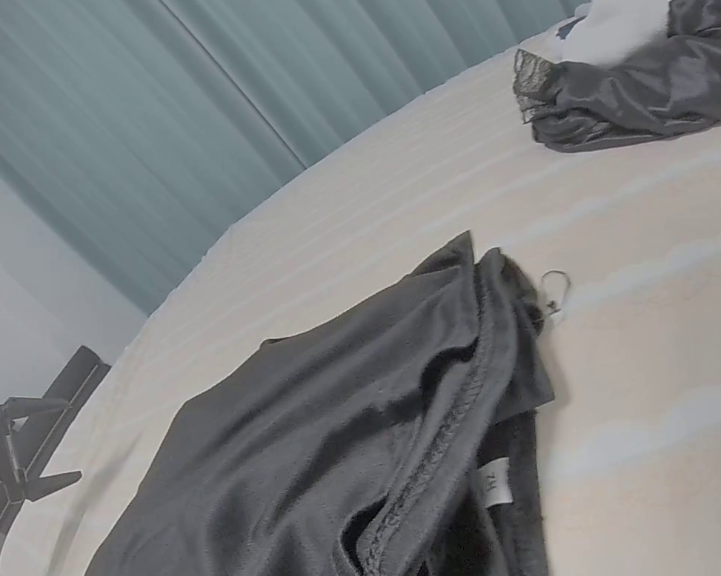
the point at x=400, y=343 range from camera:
18.4 cm
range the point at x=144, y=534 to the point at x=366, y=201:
44.6 cm
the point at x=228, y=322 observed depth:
49.6 cm
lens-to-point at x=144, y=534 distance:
19.9 cm
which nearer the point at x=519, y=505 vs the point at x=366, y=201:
the point at x=519, y=505
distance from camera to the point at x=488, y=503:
10.0 cm
